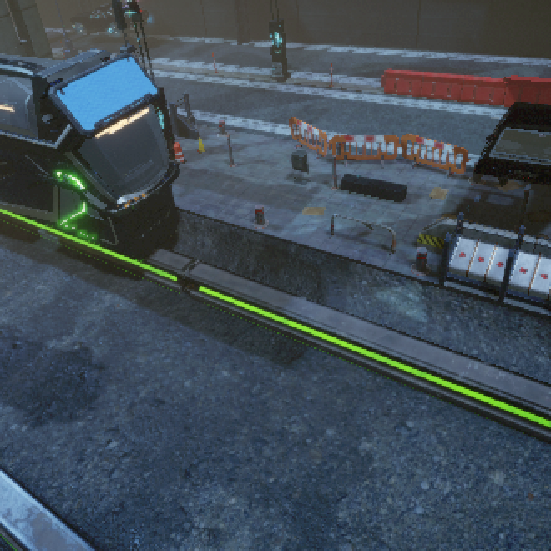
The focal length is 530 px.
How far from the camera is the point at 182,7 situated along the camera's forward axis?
2892 cm

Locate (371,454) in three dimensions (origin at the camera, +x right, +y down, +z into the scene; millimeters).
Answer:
(1717, 3297, 10473)

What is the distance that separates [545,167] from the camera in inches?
467

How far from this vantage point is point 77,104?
11.3m

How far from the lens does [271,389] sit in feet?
38.5

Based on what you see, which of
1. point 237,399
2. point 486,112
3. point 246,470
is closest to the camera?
point 246,470

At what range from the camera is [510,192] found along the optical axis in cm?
1477

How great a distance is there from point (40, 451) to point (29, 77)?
8928 millimetres

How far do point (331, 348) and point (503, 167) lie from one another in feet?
18.1

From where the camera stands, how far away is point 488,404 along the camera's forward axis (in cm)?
1091

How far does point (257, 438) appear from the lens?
1086cm

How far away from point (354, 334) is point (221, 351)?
3.14 meters

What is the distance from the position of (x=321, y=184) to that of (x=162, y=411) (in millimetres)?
8097

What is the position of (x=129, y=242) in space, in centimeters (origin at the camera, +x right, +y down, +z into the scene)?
(-384, -88, 1351)

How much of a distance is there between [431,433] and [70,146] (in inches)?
383

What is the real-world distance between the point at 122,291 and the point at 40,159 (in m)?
4.16

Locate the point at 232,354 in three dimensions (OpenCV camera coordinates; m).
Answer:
(-1.06, 1.80, 12.56)

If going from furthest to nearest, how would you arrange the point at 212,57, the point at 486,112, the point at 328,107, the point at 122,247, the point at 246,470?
the point at 212,57 → the point at 328,107 → the point at 486,112 → the point at 122,247 → the point at 246,470

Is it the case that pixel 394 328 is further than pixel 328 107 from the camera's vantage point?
No

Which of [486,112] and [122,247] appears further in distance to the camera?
[486,112]

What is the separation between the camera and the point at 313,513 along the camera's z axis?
9.70 meters

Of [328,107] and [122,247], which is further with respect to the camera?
[328,107]

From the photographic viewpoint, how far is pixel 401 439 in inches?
420
